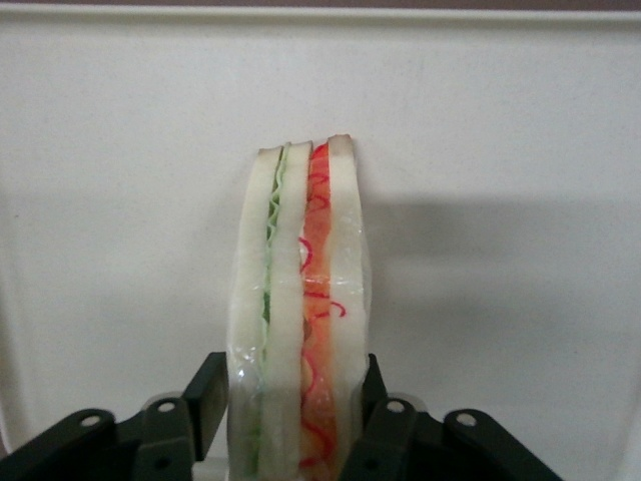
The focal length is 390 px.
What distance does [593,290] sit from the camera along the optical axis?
0.202 meters

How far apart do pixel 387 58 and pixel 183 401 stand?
164mm

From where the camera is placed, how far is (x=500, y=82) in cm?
17.9

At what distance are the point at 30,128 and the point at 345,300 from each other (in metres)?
0.185

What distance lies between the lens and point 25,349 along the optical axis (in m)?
0.229

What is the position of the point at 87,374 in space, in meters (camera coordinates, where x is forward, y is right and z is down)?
(0.232, -0.142, 0.077)

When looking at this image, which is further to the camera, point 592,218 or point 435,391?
point 435,391

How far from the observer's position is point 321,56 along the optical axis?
18.0 cm

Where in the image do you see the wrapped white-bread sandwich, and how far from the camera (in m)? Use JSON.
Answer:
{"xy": [297, 300], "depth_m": 0.135}

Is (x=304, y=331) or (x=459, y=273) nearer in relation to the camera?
(x=304, y=331)

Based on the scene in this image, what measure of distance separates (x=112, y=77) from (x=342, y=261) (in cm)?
14.8

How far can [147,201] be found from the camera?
20.2 centimetres

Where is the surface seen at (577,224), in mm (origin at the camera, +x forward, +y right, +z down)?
(193, 127, -10)

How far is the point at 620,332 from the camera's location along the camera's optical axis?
0.207 metres

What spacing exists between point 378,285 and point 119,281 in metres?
0.143

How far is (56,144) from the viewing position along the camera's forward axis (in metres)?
0.197

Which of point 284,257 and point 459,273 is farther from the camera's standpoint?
point 459,273

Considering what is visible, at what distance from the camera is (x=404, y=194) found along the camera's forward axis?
0.195m
